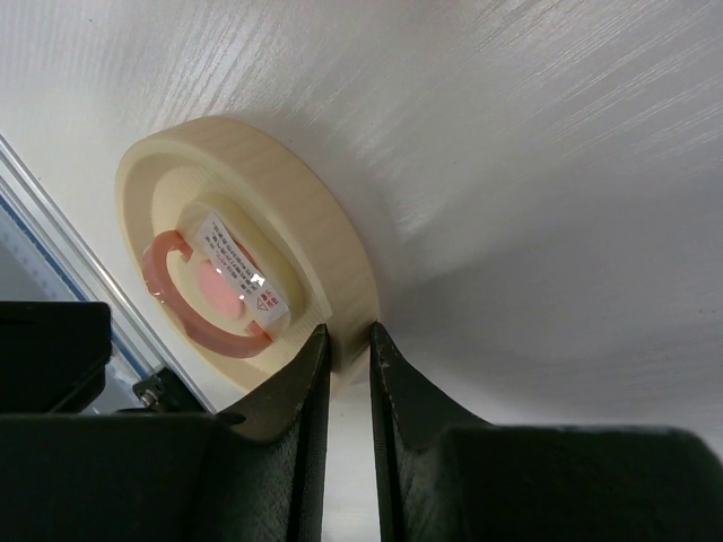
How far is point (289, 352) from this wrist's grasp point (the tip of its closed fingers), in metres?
0.035

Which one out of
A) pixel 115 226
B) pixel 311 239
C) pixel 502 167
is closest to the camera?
pixel 502 167

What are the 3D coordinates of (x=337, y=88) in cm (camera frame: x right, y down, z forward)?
(-0.6, -4.7, 11.2)

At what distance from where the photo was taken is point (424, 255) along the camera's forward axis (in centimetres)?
12.4

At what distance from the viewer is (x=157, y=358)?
0.298 meters

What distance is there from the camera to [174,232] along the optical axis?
0.160 meters

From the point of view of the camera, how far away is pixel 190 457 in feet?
0.107

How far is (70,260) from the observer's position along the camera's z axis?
11.64 inches

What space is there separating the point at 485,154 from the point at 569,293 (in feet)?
0.126

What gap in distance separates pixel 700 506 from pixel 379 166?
9.9 centimetres

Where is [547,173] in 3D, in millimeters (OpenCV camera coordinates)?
(39, -22, 93)

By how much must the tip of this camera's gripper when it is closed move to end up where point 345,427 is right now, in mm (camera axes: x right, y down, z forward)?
(-4, 49, 50)

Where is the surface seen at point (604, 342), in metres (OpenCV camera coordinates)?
(0.059, 0.016, 0.106)

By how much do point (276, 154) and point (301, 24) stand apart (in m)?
0.035

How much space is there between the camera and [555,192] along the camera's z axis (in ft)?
0.310

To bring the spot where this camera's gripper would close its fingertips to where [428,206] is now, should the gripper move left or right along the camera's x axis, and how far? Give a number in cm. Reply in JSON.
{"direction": "right", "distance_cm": 2.1}

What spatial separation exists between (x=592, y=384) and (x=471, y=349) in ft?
0.108

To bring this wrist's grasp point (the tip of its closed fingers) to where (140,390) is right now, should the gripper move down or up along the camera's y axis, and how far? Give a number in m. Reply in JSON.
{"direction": "down", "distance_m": 0.064}

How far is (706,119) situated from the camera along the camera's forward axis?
0.244 ft

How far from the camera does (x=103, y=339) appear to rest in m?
0.137

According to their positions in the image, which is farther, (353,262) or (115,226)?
(115,226)

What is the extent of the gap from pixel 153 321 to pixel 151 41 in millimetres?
173

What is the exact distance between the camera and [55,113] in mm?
201

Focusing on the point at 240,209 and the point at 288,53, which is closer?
the point at 288,53

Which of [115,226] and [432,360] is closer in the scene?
[432,360]

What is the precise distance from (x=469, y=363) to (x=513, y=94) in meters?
0.078

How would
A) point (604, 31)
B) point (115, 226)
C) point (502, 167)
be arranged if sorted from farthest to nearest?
point (115, 226) > point (502, 167) > point (604, 31)
